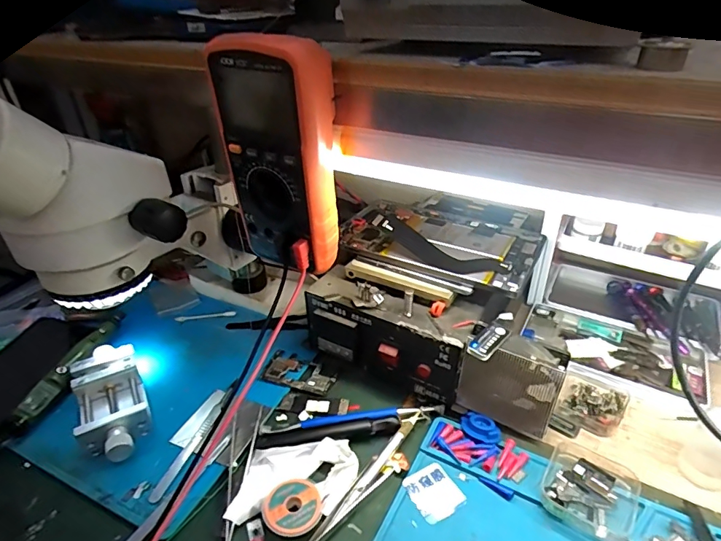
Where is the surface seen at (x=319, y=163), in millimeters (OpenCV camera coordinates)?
(-30, -78, 326)

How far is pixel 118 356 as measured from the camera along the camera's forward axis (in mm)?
449

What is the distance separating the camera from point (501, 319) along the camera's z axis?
392mm

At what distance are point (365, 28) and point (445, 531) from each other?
366 millimetres

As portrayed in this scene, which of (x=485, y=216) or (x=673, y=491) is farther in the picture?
(x=485, y=216)

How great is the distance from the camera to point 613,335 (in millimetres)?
501

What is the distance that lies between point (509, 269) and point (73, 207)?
36.6 cm

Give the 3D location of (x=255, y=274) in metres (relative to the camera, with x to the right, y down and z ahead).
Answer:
(-0.132, 0.005, 0.560)

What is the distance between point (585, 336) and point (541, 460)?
191 mm

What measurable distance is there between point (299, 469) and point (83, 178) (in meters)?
0.279

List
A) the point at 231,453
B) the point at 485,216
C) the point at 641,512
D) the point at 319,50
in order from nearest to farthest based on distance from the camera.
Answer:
the point at 319,50 < the point at 641,512 < the point at 231,453 < the point at 485,216

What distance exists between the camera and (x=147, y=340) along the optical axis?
0.496 m

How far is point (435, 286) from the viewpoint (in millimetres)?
410

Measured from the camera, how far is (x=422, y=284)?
0.413 metres

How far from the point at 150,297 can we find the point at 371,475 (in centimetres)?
38.1

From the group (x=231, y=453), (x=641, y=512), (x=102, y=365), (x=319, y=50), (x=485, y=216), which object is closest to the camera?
(x=319, y=50)

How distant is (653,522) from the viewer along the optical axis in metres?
0.321

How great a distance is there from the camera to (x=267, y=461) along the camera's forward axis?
378mm

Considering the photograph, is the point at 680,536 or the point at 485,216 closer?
the point at 680,536

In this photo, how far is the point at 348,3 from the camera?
0.301 metres

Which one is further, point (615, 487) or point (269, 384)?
point (269, 384)

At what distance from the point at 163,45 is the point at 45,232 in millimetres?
260

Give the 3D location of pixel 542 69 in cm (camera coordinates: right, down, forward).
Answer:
(10.7, -11.7, 26.0)
